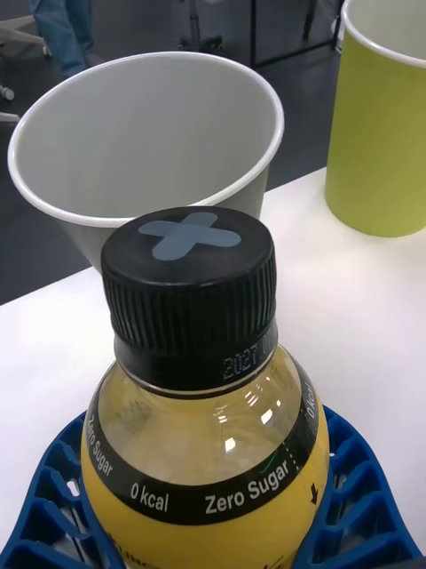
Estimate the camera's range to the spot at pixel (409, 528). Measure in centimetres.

Depth: 30.2 cm.

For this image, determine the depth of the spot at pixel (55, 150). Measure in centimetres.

The depth is 30.8 cm.

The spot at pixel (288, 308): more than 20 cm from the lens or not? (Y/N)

Y

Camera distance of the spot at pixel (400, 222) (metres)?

I'd estimate 0.439 m.

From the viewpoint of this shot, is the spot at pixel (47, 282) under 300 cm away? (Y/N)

Y

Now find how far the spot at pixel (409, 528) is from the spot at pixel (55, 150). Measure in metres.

0.456 m or so.

